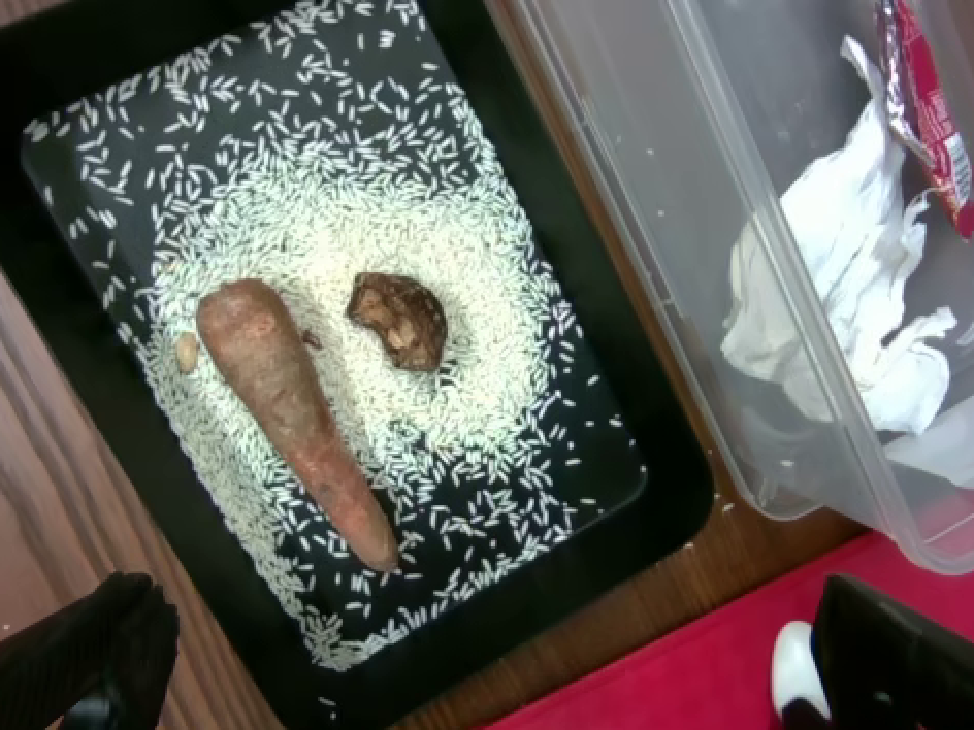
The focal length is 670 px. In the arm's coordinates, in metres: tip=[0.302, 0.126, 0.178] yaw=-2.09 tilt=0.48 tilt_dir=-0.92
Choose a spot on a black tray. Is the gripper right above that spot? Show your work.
Black tray: at (1, 124)
Spot straight below the gripper: (402, 444)
Gap right in the picture ~ -0.144 m
Gap up in the picture ~ 0.117 m
Picture right, in the arm's axes = (cos(yaw), sin(yaw)) = (cos(-2.09), sin(-2.09)) = (-0.496, -0.868)
Picture up, in the arm's axes = (-sin(yaw), cos(yaw)) = (0.868, -0.496)
Move = gap right * picture right + gap up * picture up = -0.144 * (-0.496, -0.868) + 0.117 * (0.868, -0.496) = (0.173, 0.067) m
Goal = tip + move = (0.302, 0.126) + (0.173, 0.067) = (0.475, 0.193) m
Length of the move = sqrt(0.173**2 + 0.067**2) = 0.186 m
Lined up (within 0.02 m)? 0.186 >= 0.02, so no
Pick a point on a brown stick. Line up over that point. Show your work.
Brown stick: at (298, 403)
Spot straight below the gripper: (402, 444)
Gap right in the picture ~ -0.040 m
Gap up in the picture ~ 0.019 m
Picture right, in the arm's axes = (cos(yaw), sin(yaw)) = (cos(-2.09), sin(-2.09)) = (-0.496, -0.868)
Picture up, in the arm's axes = (-sin(yaw), cos(yaw)) = (0.868, -0.496)
Move = gap right * picture right + gap up * picture up = -0.040 * (-0.496, -0.868) + 0.019 * (0.868, -0.496) = (0.036, 0.025) m
Goal = tip + move = (0.302, 0.126) + (0.036, 0.025) = (0.338, 0.151) m
Length of the move = sqrt(0.036**2 + 0.025**2) = 0.044 m
Lined up before moving (within 0.02 m)? 0.044 >= 0.02, so no
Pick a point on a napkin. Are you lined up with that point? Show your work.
Napkin: at (847, 269)
Spot straight below the gripper: (402, 444)
Gap right in the picture ~ 0.192 m
Gap up in the picture ~ 0.077 m
Picture right, in the arm's axes = (cos(yaw), sin(yaw)) = (cos(-2.09), sin(-2.09)) = (-0.496, -0.868)
Picture up, in the arm's axes = (-sin(yaw), cos(yaw)) = (0.868, -0.496)
Move = gap right * picture right + gap up * picture up = 0.192 * (-0.496, -0.868) + 0.077 * (0.868, -0.496) = (-0.028, -0.205) m
Goal = tip + move = (0.302, 0.126) + (-0.028, -0.205) = (0.274, -0.079) m
Length of the move = sqrt((-0.028)**2 + (-0.205)**2) = 0.207 m
Lined up (within 0.02 m)? 0.207 >= 0.02, so no
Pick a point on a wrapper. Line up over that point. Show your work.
Wrapper: at (925, 114)
Spot straight below the gripper: (402, 444)
Gap right in the picture ~ 0.217 m
Gap up in the picture ~ 0.142 m
Picture right, in the arm's axes = (cos(yaw), sin(yaw)) = (cos(-2.09), sin(-2.09)) = (-0.496, -0.868)
Picture up, in the arm's axes = (-sin(yaw), cos(yaw)) = (0.868, -0.496)
Move = gap right * picture right + gap up * picture up = 0.217 * (-0.496, -0.868) + 0.142 * (0.868, -0.496) = (0.016, -0.259) m
Goal = tip + move = (0.302, 0.126) + (0.016, -0.259) = (0.318, -0.133) m
Length of the move = sqrt(0.016**2 + (-0.259)**2) = 0.259 m
Lined up before moving (within 0.02 m)? 0.259 >= 0.02, so no
